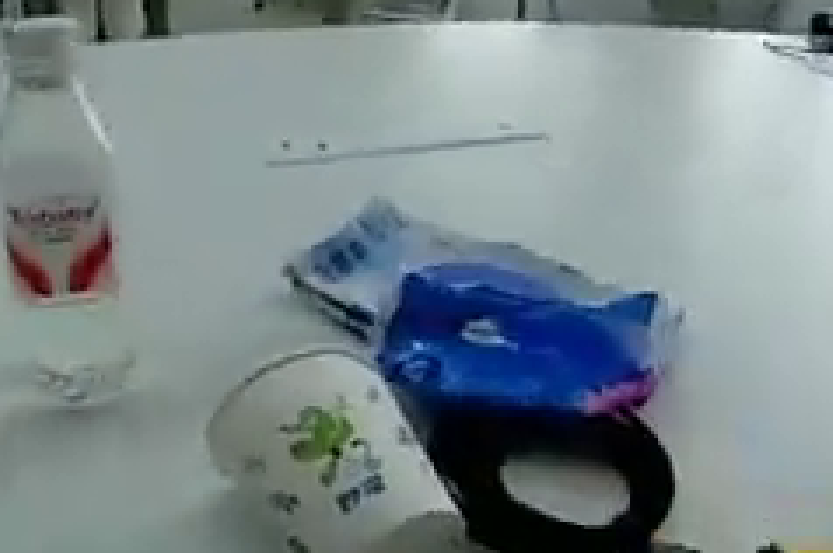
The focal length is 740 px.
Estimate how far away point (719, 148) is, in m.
0.713
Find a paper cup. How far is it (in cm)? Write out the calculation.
Location: (309, 435)
Edge pixels: (282, 531), (407, 424)
Apparent size = √((407 - 282)² + (531 - 424)²) = 165 px
Real size ≈ 5.6 cm
Depth = focal length × real size / apparent size = 740 × 5.6 / 165 = 25.1 cm
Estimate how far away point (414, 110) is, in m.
0.777
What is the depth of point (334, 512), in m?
0.219
